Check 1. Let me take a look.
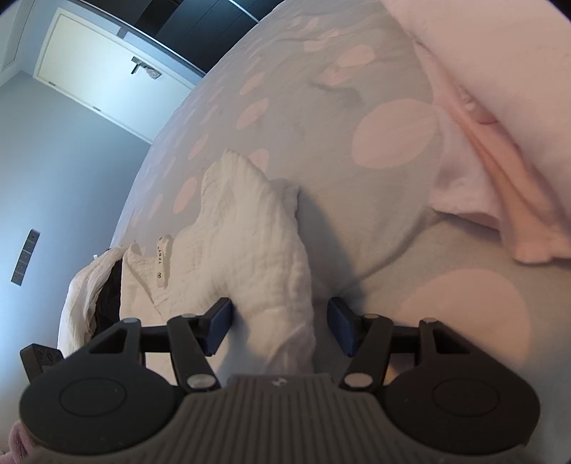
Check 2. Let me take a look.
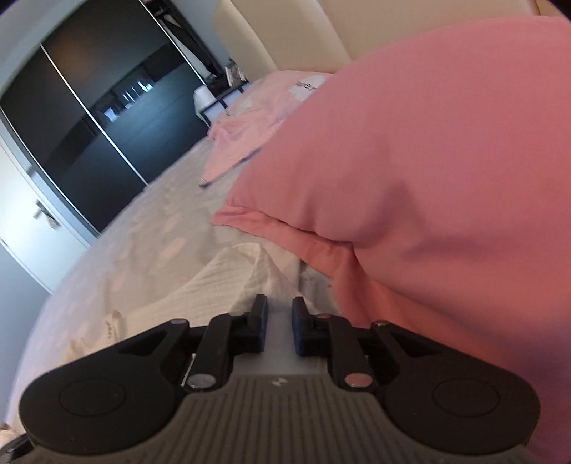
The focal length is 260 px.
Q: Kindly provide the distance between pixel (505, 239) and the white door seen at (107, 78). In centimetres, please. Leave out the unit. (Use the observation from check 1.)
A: 296.3
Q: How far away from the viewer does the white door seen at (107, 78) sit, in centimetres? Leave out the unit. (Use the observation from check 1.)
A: 183.8
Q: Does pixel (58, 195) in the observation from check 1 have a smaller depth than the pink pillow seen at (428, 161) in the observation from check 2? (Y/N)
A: N
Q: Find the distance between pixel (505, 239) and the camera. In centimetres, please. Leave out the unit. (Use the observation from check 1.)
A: 8.4
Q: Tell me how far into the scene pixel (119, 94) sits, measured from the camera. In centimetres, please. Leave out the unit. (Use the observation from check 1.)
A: 201.8
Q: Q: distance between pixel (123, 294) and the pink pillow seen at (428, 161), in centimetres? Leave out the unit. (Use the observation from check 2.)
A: 52.1
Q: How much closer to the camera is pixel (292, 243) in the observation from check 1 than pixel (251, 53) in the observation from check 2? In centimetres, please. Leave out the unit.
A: 78.3
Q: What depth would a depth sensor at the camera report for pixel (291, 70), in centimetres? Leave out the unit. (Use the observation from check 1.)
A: 36.5
